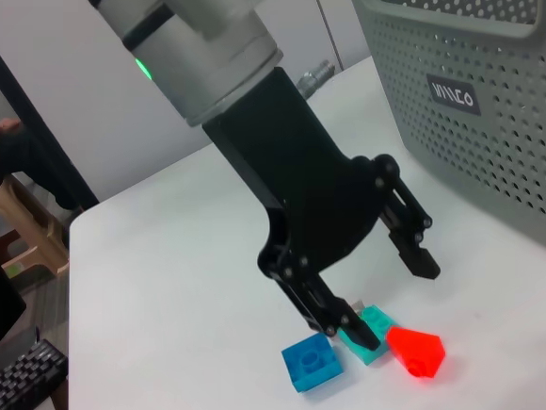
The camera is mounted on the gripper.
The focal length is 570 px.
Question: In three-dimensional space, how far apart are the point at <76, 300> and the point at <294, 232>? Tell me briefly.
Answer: ~15.1 in

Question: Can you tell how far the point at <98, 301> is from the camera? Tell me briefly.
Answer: Maybe 22.0 in.

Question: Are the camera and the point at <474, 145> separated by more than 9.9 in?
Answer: Yes

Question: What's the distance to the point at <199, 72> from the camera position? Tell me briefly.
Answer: 9.4 in.

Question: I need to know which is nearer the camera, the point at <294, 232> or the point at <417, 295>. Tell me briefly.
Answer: The point at <294, 232> is closer.

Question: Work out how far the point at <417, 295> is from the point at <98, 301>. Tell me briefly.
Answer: Around 12.6 in.

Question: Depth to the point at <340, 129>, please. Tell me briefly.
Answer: Depth: 25.5 in.

